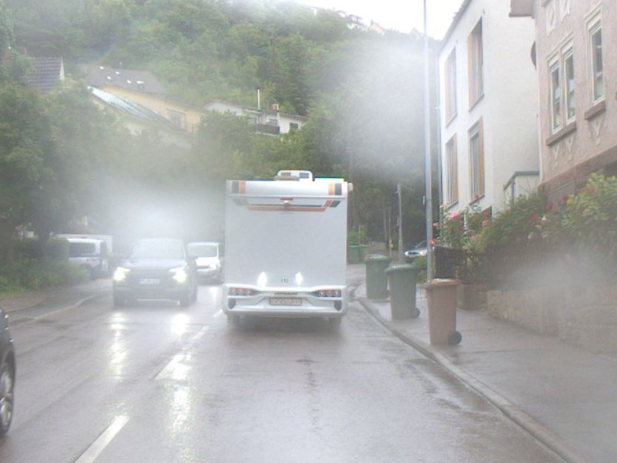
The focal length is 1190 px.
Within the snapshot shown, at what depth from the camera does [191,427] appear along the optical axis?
10041 mm

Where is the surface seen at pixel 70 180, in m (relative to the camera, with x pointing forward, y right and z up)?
(34.45, -6.89, 1.39)

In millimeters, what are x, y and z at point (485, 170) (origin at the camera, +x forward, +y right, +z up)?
(36722, 5451, 1789)

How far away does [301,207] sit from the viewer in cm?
2100

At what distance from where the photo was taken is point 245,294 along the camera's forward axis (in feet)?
68.6

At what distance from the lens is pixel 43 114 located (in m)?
33.5

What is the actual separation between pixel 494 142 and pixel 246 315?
1617 cm

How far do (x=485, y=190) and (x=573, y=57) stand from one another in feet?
42.9

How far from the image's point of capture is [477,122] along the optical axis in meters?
38.4

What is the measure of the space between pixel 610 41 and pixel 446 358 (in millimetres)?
8483

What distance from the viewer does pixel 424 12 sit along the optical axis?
31074 mm

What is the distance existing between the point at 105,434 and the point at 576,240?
1138 cm

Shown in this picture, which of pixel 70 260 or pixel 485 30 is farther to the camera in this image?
pixel 70 260

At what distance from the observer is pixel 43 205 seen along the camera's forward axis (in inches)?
1373

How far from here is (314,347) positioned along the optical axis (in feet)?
59.8

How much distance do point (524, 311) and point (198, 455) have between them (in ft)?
39.1

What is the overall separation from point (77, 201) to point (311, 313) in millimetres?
14890

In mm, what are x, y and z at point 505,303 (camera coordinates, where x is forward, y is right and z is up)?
(21773, 3586, -1251)

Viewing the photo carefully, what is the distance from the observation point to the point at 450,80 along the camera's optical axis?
1732 inches
